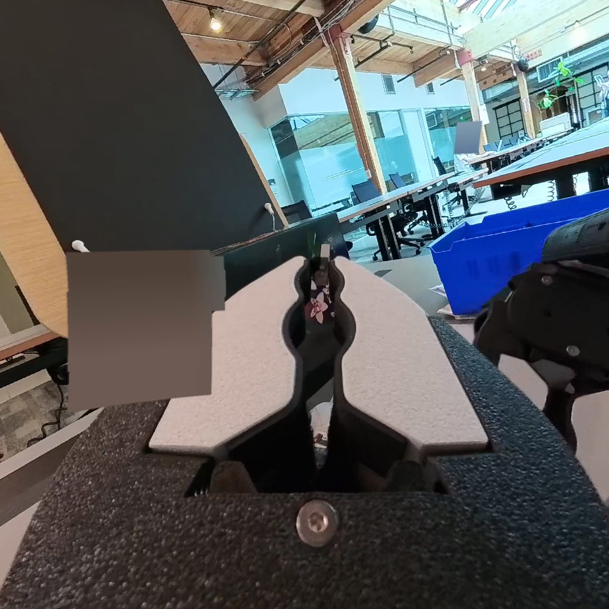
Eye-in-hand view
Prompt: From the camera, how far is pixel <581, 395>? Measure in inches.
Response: 7.2 inches

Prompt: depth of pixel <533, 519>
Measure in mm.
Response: 54 millimetres

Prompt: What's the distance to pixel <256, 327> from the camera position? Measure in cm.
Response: 9.3 centimetres

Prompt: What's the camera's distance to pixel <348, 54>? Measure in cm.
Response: 440.9 centimetres

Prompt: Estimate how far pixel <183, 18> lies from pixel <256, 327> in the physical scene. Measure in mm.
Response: 5412 millimetres

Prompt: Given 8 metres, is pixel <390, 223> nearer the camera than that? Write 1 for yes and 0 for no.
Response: 1

